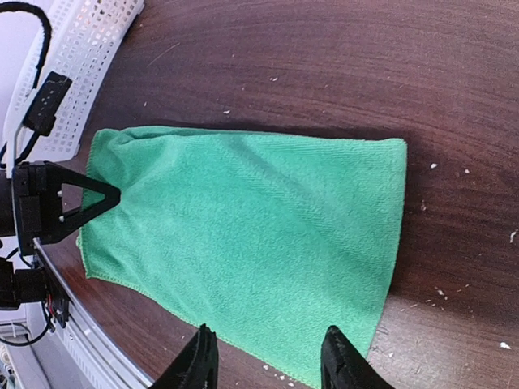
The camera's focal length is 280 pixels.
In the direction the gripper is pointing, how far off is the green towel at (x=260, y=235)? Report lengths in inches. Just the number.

4

